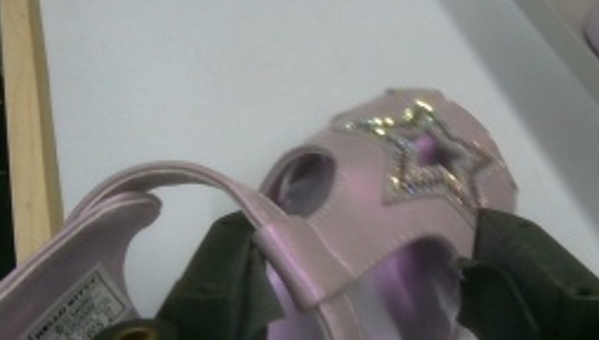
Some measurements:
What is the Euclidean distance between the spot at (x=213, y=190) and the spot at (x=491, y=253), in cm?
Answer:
About 10.4 centimetres
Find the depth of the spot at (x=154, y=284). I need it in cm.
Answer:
About 15.1 centimetres
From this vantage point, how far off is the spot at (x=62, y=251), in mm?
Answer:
About 94 millimetres
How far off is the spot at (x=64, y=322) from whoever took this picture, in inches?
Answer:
About 3.8 inches
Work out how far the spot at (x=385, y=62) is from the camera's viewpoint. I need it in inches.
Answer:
About 9.0 inches
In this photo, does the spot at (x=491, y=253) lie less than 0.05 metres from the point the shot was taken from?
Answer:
No
